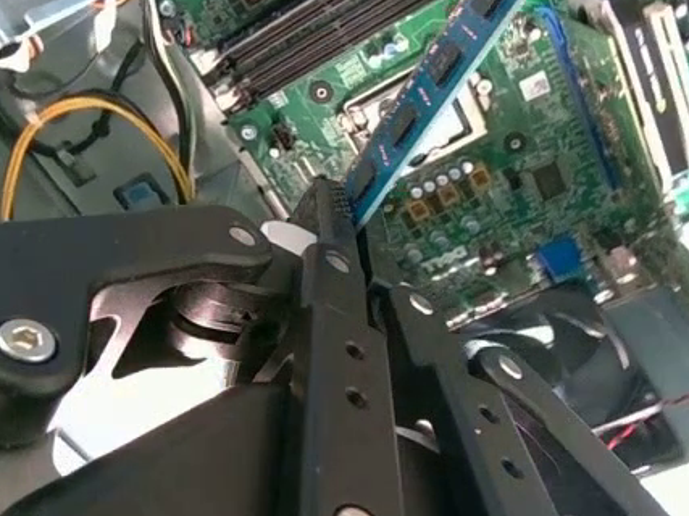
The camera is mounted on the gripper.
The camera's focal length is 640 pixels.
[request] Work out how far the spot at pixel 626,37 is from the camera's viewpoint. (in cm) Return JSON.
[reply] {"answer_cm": 25.1}
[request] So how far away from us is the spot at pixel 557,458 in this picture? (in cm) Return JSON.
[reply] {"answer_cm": 10.6}
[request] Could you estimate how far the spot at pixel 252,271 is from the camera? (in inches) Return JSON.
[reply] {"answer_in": 4.5}
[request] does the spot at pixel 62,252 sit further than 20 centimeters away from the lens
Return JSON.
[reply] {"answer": false}
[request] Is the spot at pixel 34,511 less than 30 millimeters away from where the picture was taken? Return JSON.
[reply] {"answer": false}
